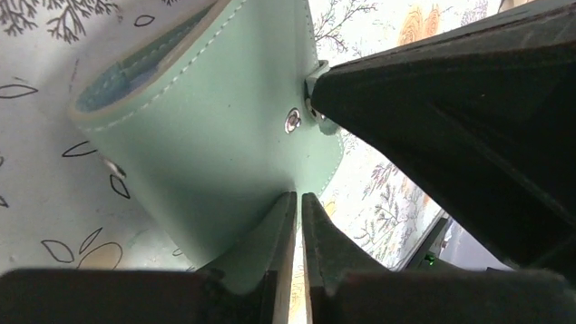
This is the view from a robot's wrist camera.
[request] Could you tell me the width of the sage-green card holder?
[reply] 7.2 cm
